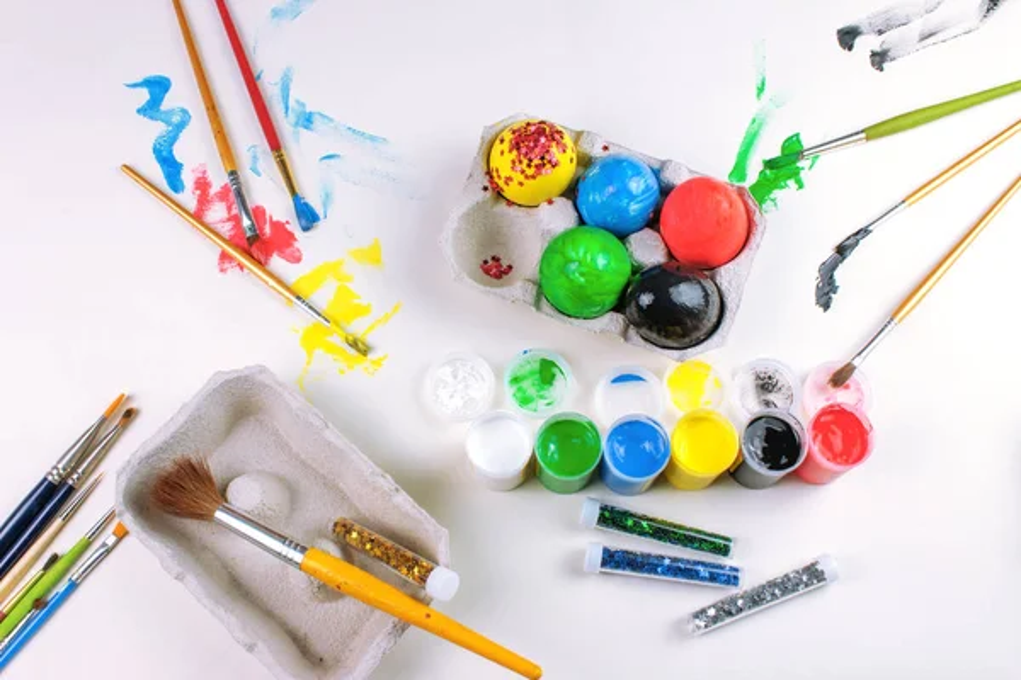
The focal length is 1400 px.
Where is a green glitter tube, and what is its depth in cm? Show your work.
Position in the image: (654, 529)
Endpoints: (582, 510), (732, 548)
Size in pixels = √((732 − 582)² + (548 − 510)²) = 155 px
Actual size ≈ 7.7 cm
Distance = focal length × actual size / size in pixels = 1400 × 7.7 / 155 = 69.5 cm
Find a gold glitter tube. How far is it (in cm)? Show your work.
Position in the image: (399, 560)
Endpoints: (334, 522), (456, 590)
Size in pixels = √((456 − 334)² + (590 − 522)²) = 140 px
Actual size ≈ 6.6 cm
Distance = focal length × actual size / size in pixels = 1400 × 6.6 / 140 = 66.0 cm
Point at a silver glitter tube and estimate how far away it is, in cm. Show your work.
Position in the image: (763, 595)
Endpoints: (684, 628), (836, 565)
Size in pixels = √((836 − 684)² + (628 − 565)²) = 165 px
Actual size ≈ 8.0 cm
Distance = focal length × actual size / size in pixels = 1400 × 8.0 / 165 = 67.9 cm
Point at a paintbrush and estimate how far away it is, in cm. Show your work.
Position in the image: (250, 264)
Endpoints: (121, 165), (368, 352)
Size in pixels = √((368 − 121)² + (352 − 165)²) = 310 px
Actual size ≈ 16.4 cm
Distance = focal length × actual size / size in pixels = 1400 × 16.4 / 310 = 74.1 cm
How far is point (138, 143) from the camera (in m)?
0.795
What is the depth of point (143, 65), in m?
0.813
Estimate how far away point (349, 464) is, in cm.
68.3
